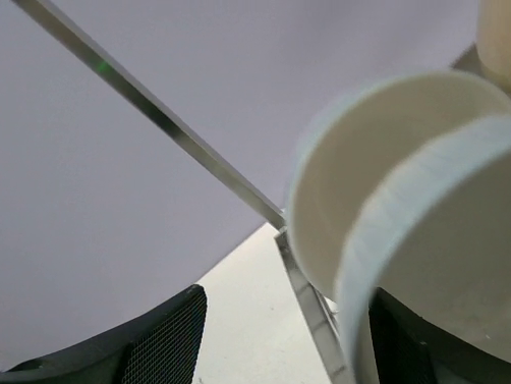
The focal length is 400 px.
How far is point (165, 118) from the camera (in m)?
0.245
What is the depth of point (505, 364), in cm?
8.3
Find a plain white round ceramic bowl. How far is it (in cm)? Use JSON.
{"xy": [379, 124], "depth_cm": 17.4}
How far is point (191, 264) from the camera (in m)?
0.500
